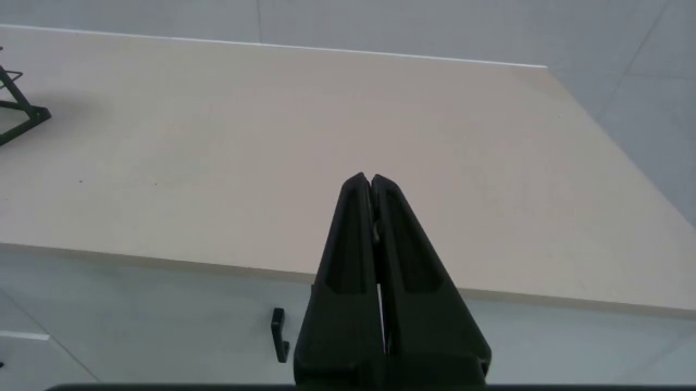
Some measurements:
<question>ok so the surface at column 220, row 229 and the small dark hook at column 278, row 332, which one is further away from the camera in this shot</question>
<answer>The small dark hook at column 278, row 332.</answer>
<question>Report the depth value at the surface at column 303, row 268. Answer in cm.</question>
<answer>Approximately 31.3 cm.</answer>
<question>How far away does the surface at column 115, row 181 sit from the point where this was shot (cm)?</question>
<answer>Approximately 37.3 cm.</answer>
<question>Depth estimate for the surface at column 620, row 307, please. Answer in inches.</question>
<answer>Approximately 12.6 in.</answer>
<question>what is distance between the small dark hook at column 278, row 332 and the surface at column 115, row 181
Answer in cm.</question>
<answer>Approximately 24.1 cm.</answer>
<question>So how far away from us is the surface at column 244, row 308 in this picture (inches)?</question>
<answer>Approximately 15.7 in.</answer>
